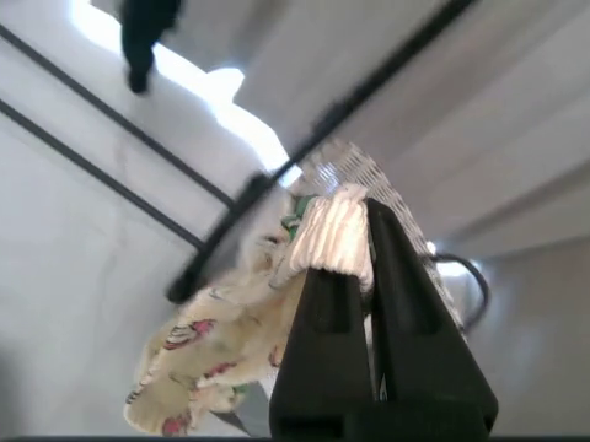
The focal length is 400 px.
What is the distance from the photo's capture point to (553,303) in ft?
3.843

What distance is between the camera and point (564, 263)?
1220 mm

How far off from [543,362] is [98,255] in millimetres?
1191

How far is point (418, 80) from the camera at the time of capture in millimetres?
888

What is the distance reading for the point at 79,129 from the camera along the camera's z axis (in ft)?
2.889

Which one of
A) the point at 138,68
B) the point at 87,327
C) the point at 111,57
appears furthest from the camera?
the point at 111,57

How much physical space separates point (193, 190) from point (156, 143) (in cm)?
14.0

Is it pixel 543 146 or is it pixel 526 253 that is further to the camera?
pixel 526 253

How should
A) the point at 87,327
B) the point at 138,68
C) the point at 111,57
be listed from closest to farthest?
the point at 138,68
the point at 87,327
the point at 111,57

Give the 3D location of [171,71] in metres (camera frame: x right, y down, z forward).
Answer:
(-0.316, -0.384, 1.044)

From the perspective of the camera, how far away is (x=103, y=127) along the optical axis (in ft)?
2.979

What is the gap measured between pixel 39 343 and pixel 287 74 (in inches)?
30.91

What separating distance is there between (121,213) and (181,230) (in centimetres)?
12.9

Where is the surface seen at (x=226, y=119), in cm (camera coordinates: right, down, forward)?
(-18.1, -27.2, 108.2)

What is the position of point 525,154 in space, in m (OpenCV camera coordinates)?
(0.544, -0.158, 0.900)

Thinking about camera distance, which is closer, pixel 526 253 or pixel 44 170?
pixel 44 170

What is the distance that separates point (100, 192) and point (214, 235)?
0.255 m

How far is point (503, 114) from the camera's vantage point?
33.72 inches

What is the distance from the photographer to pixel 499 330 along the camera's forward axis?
1.266m

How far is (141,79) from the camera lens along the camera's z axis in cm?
63.4

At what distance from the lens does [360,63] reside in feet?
3.029

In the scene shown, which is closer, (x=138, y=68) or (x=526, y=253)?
(x=138, y=68)

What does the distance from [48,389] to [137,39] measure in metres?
0.595
